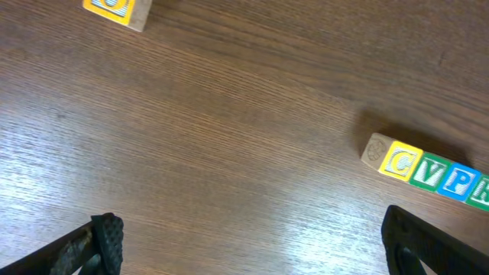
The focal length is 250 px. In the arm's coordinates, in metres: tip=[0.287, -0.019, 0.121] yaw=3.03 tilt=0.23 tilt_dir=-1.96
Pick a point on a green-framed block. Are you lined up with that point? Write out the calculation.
Green-framed block: at (433, 165)
Going straight down, the gripper lands at: (234, 141)
Offset right in the picture ≈ 0.168 m
Offset up in the picture ≈ -0.014 m
Picture right, in the arm's axes = (cos(yaw), sin(yaw)) = (cos(3.03), sin(3.03)) = (-0.994, 0.111)
Picture up, in the arm's axes = (-sin(yaw), cos(yaw)) = (-0.111, -0.994)
Move = offset right × picture right + offset up × picture up = 0.168 × (-0.994, 0.111) + (-0.014) × (-0.111, -0.994) = (-0.165, 0.033) m
Target = tip + move = (0.287, -0.019) + (-0.165, 0.033) = (0.122, 0.014) m
Length of the move = √((-0.165)² + 0.033²) = 0.168 m
Lined up (within 0.02 m)? 0.168 ≥ 0.02, so no
